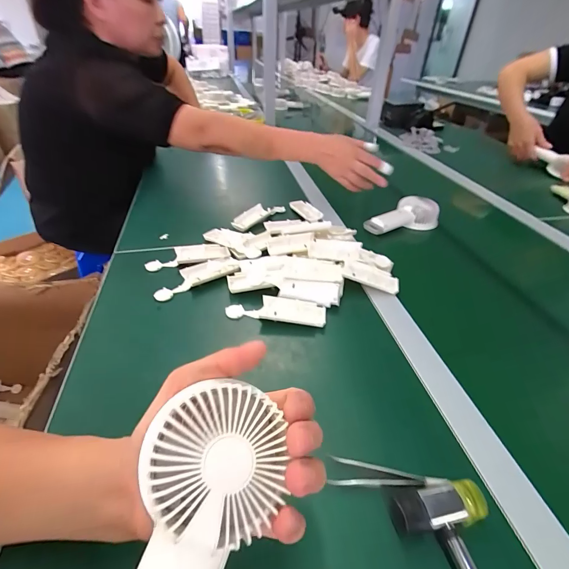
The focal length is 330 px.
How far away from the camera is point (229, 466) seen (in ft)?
0.547

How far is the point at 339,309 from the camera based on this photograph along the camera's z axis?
0.460 meters

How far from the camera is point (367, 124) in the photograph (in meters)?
1.412

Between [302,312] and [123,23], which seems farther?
[123,23]

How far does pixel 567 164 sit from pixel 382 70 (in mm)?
981

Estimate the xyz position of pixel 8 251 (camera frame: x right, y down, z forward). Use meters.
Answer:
(-1.300, -0.155, 1.528)

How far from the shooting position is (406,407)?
41.9 cm

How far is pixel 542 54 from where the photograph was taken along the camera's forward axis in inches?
40.86

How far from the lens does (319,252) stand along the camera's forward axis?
0.540 meters

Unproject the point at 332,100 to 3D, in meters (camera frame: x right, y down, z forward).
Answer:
(0.299, -1.140, 2.017)

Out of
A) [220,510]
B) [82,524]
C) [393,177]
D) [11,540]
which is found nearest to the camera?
[220,510]

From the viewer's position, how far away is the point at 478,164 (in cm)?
112.9

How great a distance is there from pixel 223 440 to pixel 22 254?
1828 mm

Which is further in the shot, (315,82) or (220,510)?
(315,82)

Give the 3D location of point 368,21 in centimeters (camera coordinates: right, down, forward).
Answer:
(58.0, -180.6, 223.1)

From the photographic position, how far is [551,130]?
136.0 cm

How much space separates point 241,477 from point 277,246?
441mm

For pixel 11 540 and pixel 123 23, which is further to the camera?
pixel 123 23

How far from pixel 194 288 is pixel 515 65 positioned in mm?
1312

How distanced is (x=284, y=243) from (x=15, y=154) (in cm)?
132.5

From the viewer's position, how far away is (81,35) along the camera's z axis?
28.26 inches

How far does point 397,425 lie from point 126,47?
39.45 inches

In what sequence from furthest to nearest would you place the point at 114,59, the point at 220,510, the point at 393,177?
the point at 393,177, the point at 114,59, the point at 220,510
